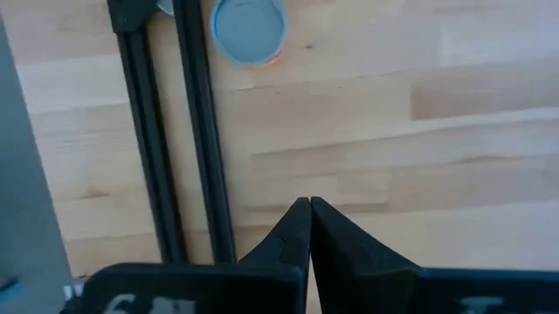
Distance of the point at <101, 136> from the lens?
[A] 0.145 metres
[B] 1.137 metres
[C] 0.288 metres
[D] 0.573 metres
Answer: [C]
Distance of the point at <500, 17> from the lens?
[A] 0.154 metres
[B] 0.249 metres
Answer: [B]
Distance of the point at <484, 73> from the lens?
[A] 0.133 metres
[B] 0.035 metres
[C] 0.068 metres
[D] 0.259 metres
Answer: [D]
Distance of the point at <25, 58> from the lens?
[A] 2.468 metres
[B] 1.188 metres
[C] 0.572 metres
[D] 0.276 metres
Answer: [D]
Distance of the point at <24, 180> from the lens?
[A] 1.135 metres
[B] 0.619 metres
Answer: [A]
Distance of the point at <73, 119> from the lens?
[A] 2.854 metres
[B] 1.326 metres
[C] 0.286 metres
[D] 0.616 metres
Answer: [C]
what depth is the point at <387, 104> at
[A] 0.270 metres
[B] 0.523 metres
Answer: [A]
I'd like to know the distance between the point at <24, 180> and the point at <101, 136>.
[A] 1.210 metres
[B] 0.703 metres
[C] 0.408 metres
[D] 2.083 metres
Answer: [A]
